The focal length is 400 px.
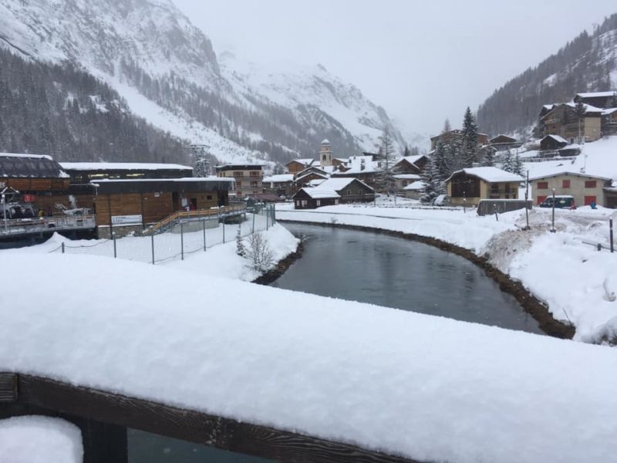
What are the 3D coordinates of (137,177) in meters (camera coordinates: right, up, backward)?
(-18.50, 5.89, -42.97)

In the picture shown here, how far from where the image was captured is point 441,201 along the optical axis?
58688mm

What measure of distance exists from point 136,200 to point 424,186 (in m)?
46.8

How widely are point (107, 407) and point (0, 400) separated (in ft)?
1.81

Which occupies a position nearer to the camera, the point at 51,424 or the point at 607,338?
the point at 51,424

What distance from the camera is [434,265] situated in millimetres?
28250

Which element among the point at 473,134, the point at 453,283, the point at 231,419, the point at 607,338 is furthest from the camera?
the point at 473,134

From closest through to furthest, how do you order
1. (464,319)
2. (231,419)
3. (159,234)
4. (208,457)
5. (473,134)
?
(231,419) < (208,457) < (464,319) < (159,234) < (473,134)

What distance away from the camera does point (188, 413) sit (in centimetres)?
182

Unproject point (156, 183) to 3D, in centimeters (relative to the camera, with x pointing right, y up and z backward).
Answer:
(-1297, 410, -3378)

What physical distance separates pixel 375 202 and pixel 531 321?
56.9 metres

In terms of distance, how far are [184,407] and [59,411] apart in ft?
2.22

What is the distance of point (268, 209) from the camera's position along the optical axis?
127ft

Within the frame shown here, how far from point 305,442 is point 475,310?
61.8 feet

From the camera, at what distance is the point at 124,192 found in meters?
32.4

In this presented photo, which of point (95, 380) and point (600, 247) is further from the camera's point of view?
point (600, 247)

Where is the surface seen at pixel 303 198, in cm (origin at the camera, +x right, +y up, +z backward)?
(-88, 573, -6931)

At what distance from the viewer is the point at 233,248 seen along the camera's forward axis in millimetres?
25484

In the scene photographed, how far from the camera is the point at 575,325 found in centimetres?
1501

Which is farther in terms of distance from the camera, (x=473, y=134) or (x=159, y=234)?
(x=473, y=134)

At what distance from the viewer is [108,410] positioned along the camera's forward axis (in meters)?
1.89

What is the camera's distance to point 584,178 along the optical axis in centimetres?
4291

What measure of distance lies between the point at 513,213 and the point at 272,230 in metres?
23.1
